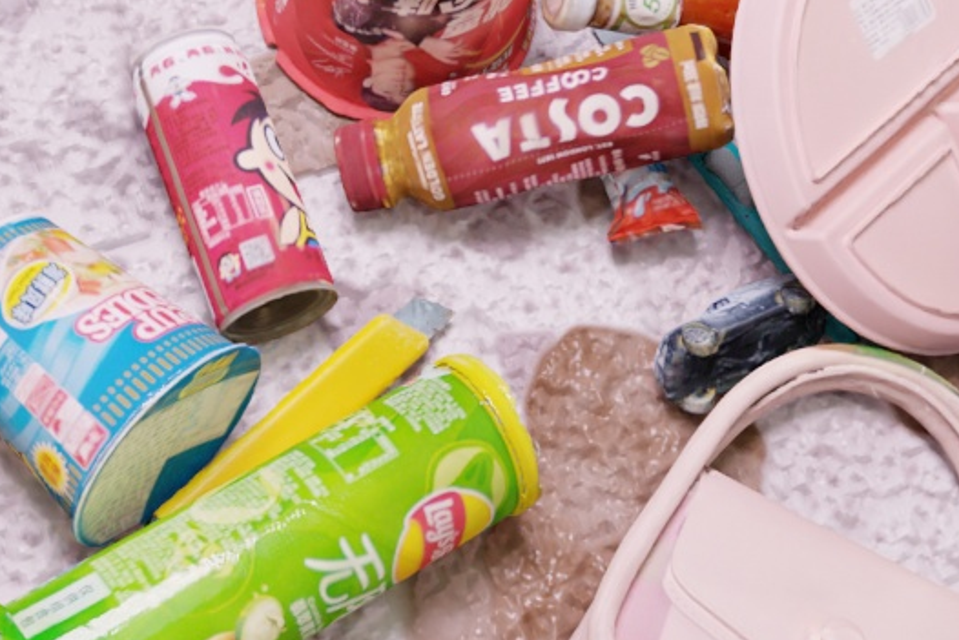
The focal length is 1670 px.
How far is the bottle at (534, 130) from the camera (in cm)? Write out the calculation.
Endpoints: (338, 173), (729, 82)
Physical size ≈ 18.0 cm
Size in pixels = √((729 - 338)² + (173 - 82)²) = 401 px
Distance = focal length × physical size / size in pixels = 1670 × 18.0 / 401 = 75.0 cm
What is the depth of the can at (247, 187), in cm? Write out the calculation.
Endpoints: (173, 37), (285, 336)
Physical size ≈ 13.9 cm
Size in pixels = √((285 - 173)² + (336 - 37)²) = 319 px
Distance = focal length × physical size / size in pixels = 1670 × 13.9 / 319 = 72.8 cm
